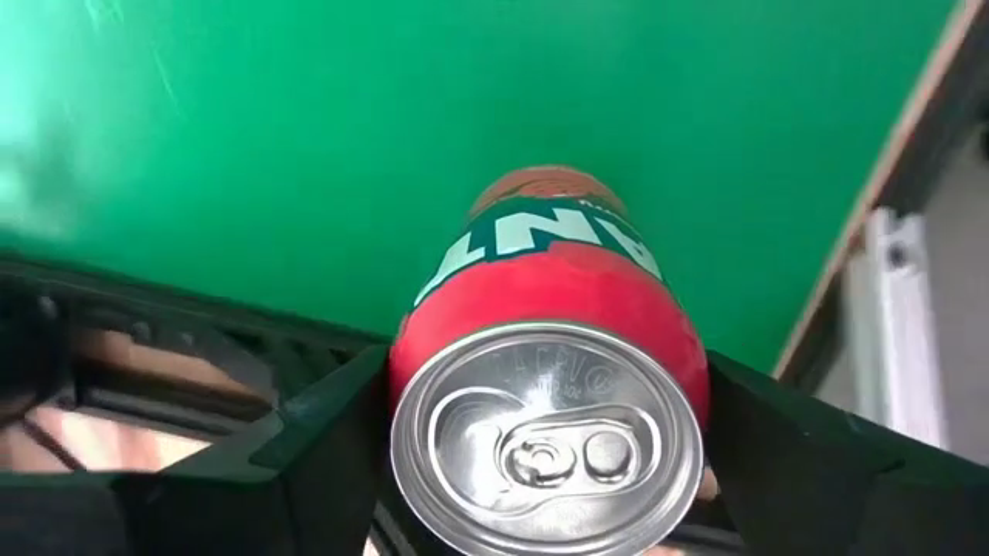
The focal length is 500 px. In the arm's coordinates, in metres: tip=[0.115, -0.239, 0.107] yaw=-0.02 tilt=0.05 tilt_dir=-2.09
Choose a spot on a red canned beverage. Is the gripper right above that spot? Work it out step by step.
Red canned beverage: at (541, 311)
Going straight down, the gripper lands at: (545, 369)
Error right in the image ≈ -0.002 m
Error up in the image ≈ 0.025 m
Image right, in the arm's axes = (cos(yaw), sin(yaw)) = (cos(-0.02), sin(-0.02)) = (1.000, -0.020)
Image up, in the arm's axes = (-sin(yaw), cos(yaw)) = (0.020, 1.000)
Move = error right × image right + error up × image up = -0.002 × (1.000, -0.020) + 0.025 × (0.020, 1.000) = (-0.002, 0.025) m
New position = tip + move = (0.115, -0.239) + (-0.002, 0.025) = (0.113, -0.214) m
Distance to move = √((-0.002)² + 0.025²) = 0.025 m
Lined up (within 0.02 m)? 0.025 ≥ 0.02, so no
